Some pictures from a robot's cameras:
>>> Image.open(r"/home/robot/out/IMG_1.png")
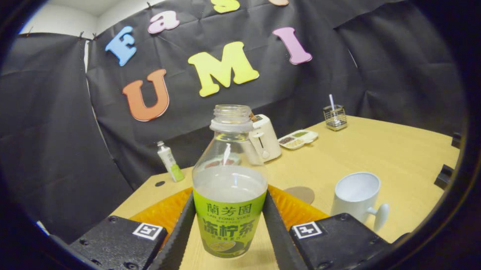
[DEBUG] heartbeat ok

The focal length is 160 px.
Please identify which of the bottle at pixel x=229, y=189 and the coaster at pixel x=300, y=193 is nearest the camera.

The bottle is the nearer one.

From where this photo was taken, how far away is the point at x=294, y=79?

Around 809mm.

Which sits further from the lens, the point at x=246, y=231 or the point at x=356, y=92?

The point at x=356, y=92 lies farther out.

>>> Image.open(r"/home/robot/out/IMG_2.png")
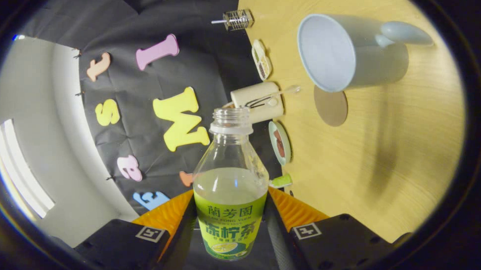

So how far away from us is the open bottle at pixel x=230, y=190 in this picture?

Somewhere near 99mm.

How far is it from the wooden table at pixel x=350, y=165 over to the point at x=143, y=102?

Approximately 1000mm.

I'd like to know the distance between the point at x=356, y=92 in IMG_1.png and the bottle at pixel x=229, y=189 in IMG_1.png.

I get 1151mm.

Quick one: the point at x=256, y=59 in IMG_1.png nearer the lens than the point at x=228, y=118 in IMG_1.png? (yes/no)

No

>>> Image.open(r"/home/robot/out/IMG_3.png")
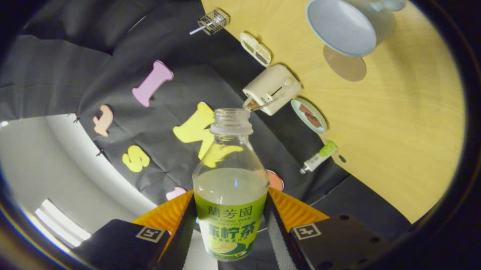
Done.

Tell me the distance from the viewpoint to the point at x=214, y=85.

It's about 746mm away.

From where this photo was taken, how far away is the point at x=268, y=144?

857mm.

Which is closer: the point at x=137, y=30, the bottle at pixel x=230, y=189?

The bottle at pixel x=230, y=189 is the nearer one.

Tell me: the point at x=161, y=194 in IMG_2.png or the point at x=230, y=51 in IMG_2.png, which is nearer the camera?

Should be the point at x=230, y=51 in IMG_2.png.

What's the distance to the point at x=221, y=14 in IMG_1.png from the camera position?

It's about 734mm away.

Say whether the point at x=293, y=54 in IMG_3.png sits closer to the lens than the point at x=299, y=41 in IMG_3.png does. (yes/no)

No

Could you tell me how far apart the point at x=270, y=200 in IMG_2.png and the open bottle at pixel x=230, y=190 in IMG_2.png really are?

About 39mm, straight-line.

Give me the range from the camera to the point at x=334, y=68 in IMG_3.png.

About 306mm from the camera.

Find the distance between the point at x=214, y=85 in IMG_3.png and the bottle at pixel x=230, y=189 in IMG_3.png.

Around 733mm, point to point.

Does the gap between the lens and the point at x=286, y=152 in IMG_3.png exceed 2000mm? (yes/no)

No

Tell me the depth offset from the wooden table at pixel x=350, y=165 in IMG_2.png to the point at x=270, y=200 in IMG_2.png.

That's about -139mm.

